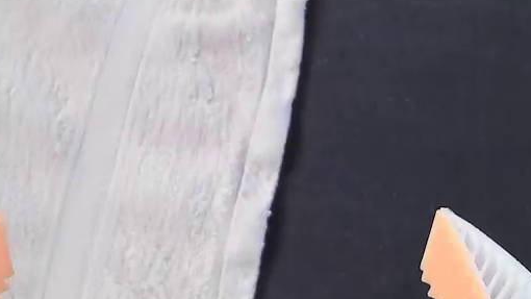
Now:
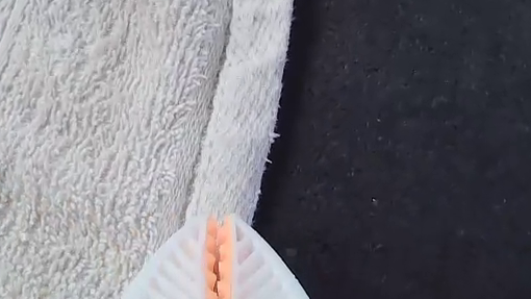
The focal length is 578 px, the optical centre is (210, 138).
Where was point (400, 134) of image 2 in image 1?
[362, 18]
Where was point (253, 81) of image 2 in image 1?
[290, 1]
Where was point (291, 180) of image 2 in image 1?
[313, 39]
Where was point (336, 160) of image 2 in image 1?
[333, 30]
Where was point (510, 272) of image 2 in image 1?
[430, 74]
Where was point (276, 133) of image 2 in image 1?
[304, 21]
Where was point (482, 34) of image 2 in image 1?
out of view
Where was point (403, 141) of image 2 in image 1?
[364, 20]
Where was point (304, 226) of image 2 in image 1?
[322, 57]
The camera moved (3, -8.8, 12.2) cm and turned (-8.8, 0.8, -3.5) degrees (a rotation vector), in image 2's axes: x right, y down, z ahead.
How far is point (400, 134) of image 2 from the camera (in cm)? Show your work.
Match in image 1: (362, 18)
Lens distortion: too large to triangulate
Estimated depth ≈ 11.9 cm
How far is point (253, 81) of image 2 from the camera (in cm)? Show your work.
Match in image 1: (290, 1)
Lens distortion: small
Without the rotation = (290, 1) rotated by (8.8, -0.8, 3.5) degrees = (297, -91)
Parallax in y = -91 - 81 = -172 px
Pixels from centre = -91 - 138 = -229 px
Depth = (focal length * move down - pixels from centre * move ahead) / parallax = (578 * (-8.8) - (-229) * 12.2) / (-172) = (-5086.4 - (-2793.8)) / (-172) = -2292.6 / (-172) = 13.3 cm
